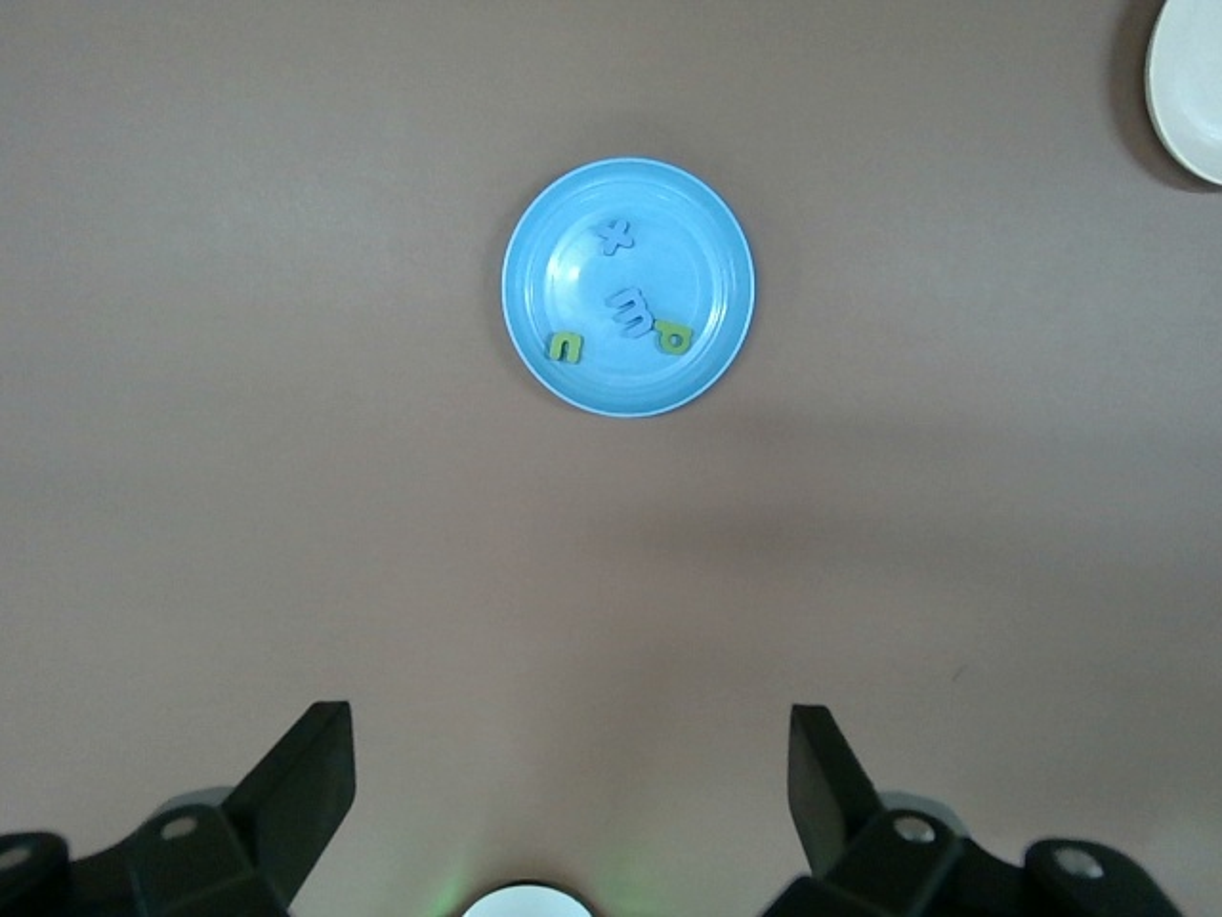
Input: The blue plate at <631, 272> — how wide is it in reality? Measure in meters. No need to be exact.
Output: I'd say 0.20 meters.
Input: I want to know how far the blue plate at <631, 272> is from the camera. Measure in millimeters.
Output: 598 millimeters.
